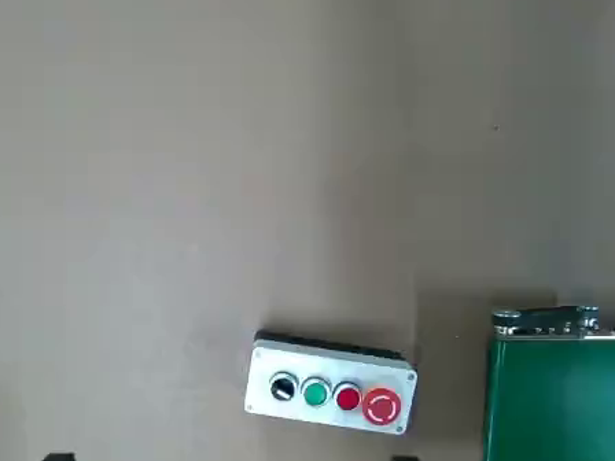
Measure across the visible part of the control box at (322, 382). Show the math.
Real size: about 16.7 cm
Endpoints: (250, 371), (412, 396)
Size in pixels = sqrt((412 - 250)^2 + (396 - 371)^2) = 164 px
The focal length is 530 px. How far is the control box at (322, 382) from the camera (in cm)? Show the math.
Depth = focal length * real size / size in pixels = 530 * 16.7 / 164 = 54.0 cm
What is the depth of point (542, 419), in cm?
55.1
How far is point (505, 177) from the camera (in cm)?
57.2
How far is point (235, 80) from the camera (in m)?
0.56
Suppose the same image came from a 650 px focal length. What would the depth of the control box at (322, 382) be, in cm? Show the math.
Depth = focal length * real size / size in pixels = 650 * 16.7 / 164 = 66.2 cm
